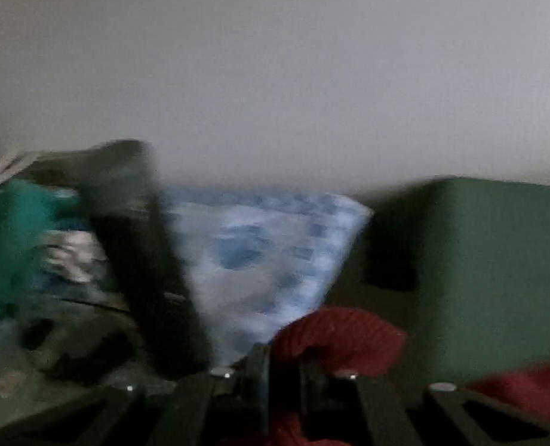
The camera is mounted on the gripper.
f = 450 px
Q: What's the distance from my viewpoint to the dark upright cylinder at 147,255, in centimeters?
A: It's roughly 30.0 cm from the lens.
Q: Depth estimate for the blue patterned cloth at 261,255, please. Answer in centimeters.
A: The depth is 49.8 cm.
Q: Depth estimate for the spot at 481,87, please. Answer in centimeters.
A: It's roughly 47.9 cm from the lens.
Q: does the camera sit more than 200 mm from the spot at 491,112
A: Yes
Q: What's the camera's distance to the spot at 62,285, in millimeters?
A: Depth: 507 mm.
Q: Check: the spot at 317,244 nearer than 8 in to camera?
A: No
